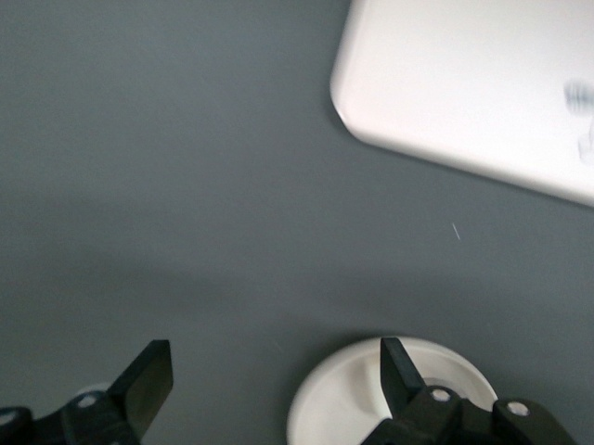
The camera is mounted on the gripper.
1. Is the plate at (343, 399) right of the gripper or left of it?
Right.
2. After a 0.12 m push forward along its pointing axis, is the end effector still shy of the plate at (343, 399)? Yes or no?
Yes.
